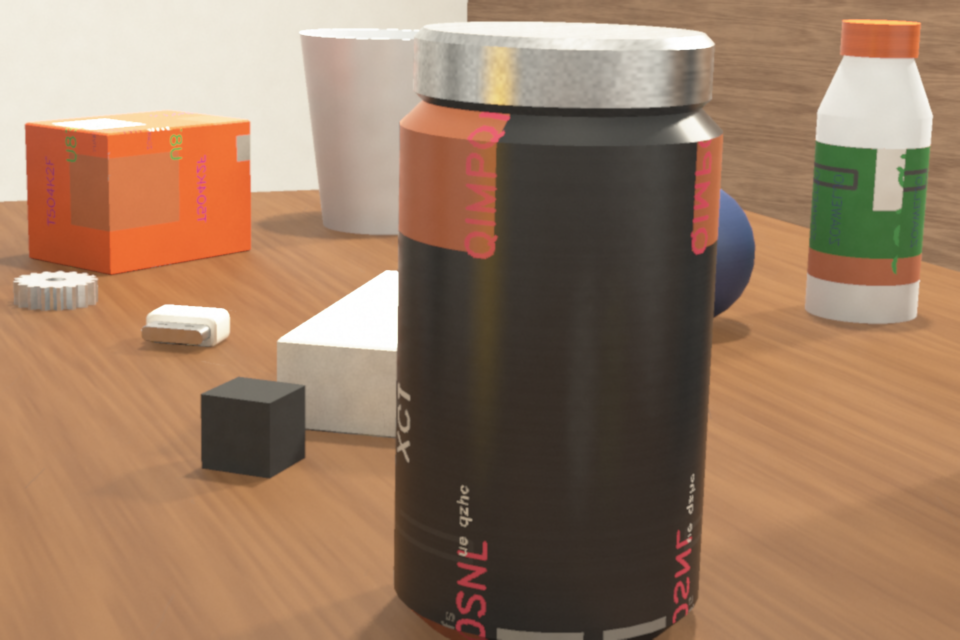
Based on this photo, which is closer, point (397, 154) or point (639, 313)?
point (639, 313)

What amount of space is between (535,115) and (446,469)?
7.5 cm

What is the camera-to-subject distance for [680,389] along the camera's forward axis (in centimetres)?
35.7

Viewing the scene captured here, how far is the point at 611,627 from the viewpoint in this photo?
1.176 ft

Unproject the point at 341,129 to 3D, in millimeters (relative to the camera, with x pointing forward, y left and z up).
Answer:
(849, 67, 92)

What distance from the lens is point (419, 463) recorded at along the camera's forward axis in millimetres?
364

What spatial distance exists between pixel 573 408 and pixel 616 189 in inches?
1.74

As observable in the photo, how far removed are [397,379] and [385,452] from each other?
5.27 inches

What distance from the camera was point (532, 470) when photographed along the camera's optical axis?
349mm

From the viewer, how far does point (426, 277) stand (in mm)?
354

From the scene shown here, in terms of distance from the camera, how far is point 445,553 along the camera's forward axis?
361 millimetres

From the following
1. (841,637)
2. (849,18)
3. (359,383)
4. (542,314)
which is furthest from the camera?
(849,18)

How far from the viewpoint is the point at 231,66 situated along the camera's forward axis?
4638 millimetres

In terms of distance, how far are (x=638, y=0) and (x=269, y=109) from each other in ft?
3.428

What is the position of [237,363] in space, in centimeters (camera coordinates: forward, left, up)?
(60.3, 8.3, -1.5)

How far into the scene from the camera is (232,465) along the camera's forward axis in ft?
1.580

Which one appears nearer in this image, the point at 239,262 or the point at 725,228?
the point at 725,228

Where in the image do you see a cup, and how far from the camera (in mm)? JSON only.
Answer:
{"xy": [358, 122], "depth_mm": 844}

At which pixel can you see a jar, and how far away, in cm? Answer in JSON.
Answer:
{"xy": [554, 328], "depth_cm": 34.3}
